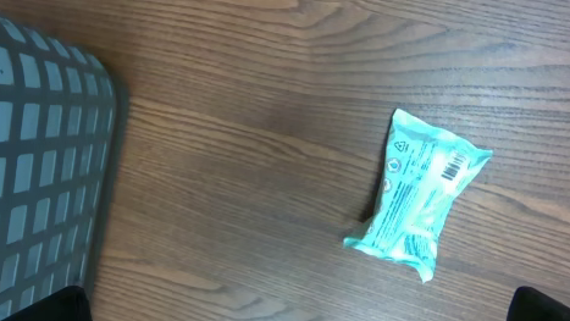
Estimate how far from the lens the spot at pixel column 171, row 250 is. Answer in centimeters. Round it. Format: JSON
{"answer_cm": 41}
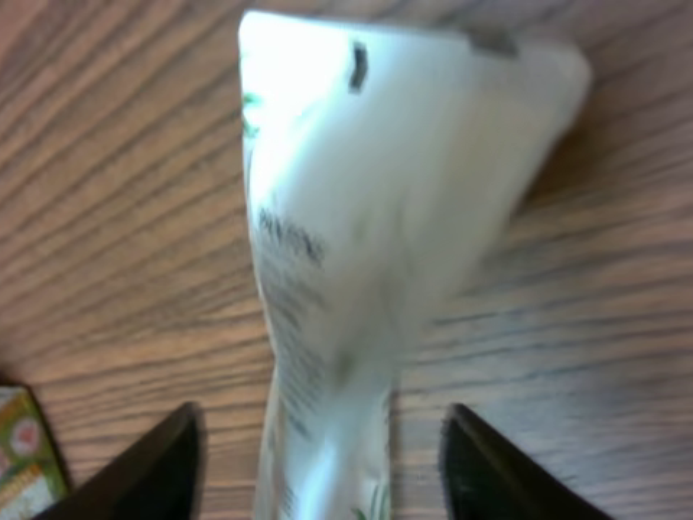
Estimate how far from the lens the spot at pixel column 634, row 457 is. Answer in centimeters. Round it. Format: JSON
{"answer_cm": 14}
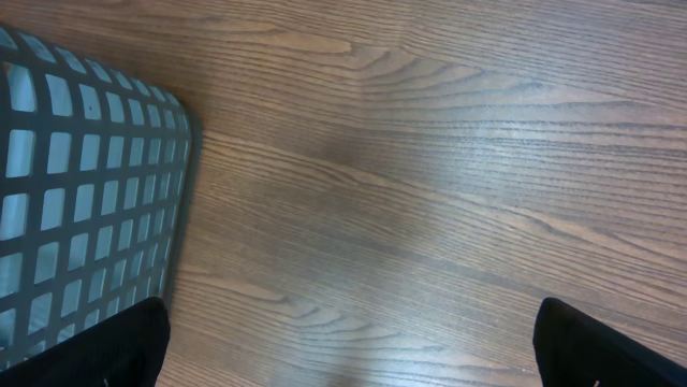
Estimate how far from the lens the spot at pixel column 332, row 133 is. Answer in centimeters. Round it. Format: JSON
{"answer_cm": 37}
